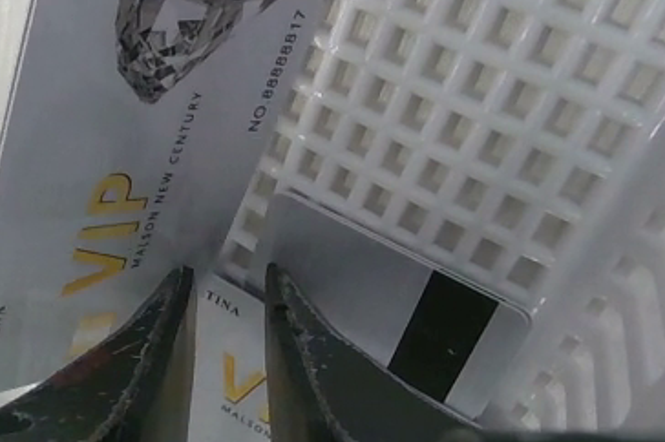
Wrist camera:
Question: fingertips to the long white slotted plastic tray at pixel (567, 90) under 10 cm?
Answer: Yes.

